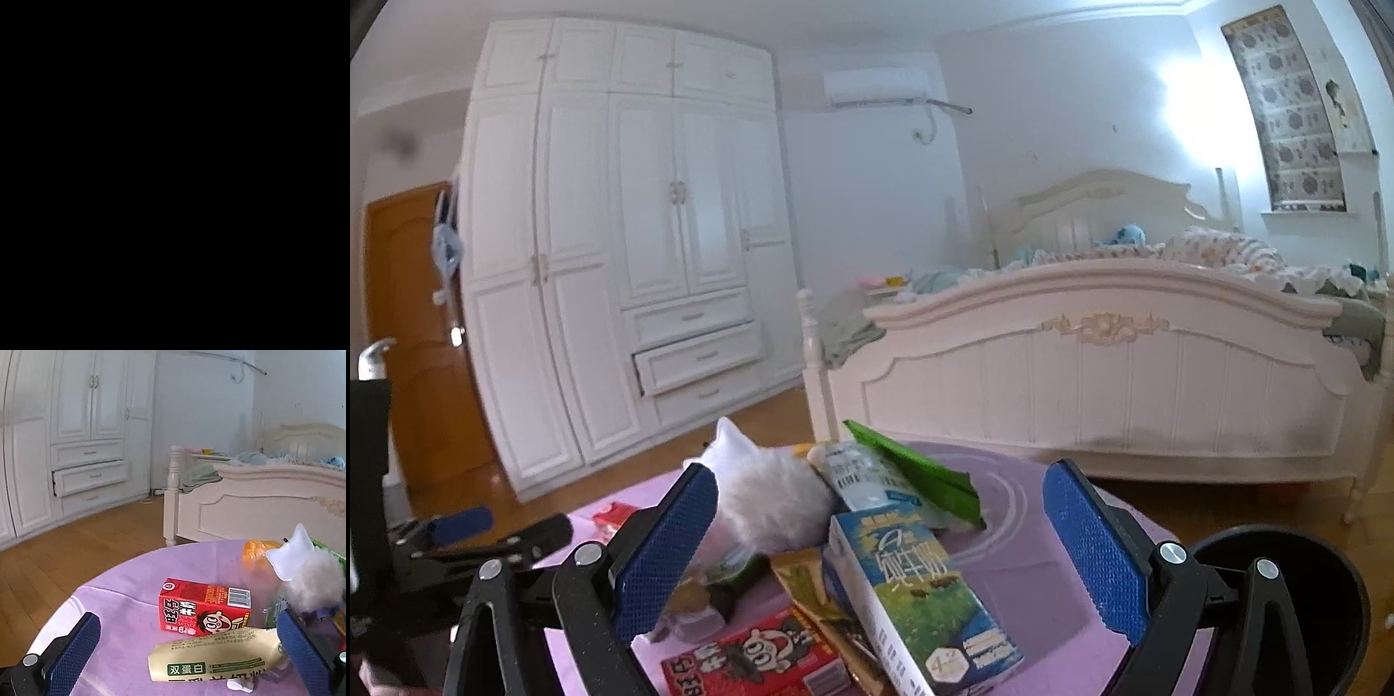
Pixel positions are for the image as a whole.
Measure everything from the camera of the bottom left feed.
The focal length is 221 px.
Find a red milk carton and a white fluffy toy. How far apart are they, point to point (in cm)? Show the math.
Red milk carton: at (203, 609), depth ~ 21.1 cm
White fluffy toy: at (311, 577), depth ~ 20.8 cm
Offset in the image plane ~ 11.9 cm
Depth offset = 21.1 - 20.8 = 0.3 cm
Total distance = sqrt(offset in the image plane**2 + depth offset**2) = sqrt(11.9**2 + 0.3**2) = 11.9 cm
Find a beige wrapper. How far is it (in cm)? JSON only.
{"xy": [215, 656], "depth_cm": 17.6}
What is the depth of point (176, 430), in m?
2.591
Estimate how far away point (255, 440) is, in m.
2.798
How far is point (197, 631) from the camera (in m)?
0.228
